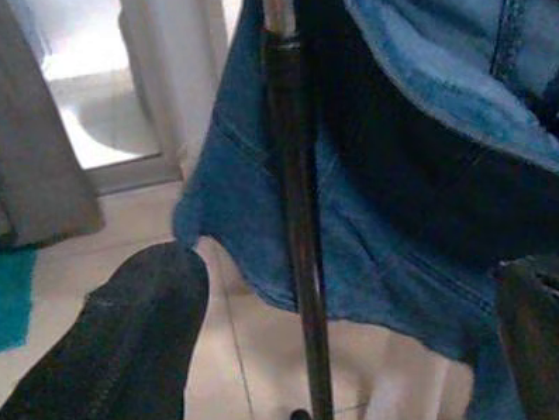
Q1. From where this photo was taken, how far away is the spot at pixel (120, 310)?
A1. 3.0 in.

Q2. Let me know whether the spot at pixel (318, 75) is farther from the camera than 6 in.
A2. Yes.

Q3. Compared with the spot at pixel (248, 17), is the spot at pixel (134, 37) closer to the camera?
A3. No.

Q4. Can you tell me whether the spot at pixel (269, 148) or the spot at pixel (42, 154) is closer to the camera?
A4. The spot at pixel (269, 148).

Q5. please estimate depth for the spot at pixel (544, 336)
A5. 3.2 in.

